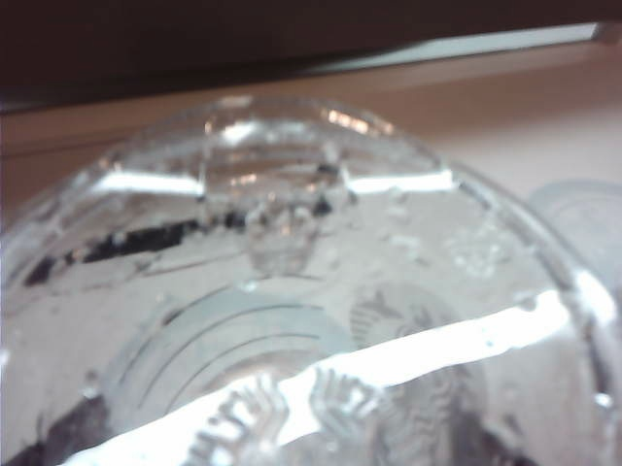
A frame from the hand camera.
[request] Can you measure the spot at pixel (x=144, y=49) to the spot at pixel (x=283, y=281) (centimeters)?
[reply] 18.0 centimeters
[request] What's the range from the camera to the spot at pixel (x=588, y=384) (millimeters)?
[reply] 175 millimeters
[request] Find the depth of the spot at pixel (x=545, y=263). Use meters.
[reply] 0.217 meters
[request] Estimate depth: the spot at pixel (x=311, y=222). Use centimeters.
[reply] 23.0 centimeters
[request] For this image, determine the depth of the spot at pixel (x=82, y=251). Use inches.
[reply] 8.3 inches
